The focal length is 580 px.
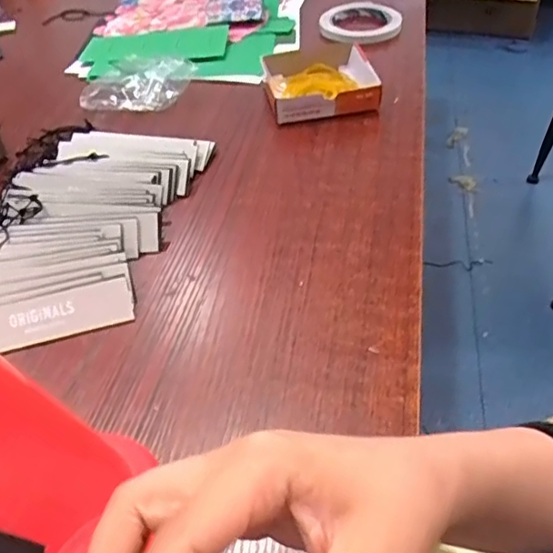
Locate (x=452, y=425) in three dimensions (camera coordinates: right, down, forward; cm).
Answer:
(35.9, 30.3, 118.9)

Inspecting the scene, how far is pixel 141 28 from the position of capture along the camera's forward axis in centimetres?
77.1

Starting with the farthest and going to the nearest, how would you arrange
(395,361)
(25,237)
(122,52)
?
(122,52) > (25,237) > (395,361)

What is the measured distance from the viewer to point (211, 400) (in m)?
0.37

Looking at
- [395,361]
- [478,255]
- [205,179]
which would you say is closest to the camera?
[395,361]

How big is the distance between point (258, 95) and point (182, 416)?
39.3 centimetres

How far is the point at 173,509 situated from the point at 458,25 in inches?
109.72

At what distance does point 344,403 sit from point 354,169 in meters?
0.24

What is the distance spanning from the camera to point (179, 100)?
2.048ft

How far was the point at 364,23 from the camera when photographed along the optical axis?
750 millimetres

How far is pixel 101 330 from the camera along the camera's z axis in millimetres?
409

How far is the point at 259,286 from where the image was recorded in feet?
1.44

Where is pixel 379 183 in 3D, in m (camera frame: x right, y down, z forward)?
(0.092, -0.083, 0.517)

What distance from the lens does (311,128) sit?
1.912 feet

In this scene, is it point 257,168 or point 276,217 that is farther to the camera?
point 257,168

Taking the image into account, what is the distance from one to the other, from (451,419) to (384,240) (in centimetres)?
83.9

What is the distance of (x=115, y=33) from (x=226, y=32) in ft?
0.51

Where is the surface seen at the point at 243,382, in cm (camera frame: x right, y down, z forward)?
(-2.2, 6.9, 37.9)

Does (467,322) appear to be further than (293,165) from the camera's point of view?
Yes

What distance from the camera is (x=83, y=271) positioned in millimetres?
426

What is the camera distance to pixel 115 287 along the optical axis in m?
0.42

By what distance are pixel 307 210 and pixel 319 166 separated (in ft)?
0.20
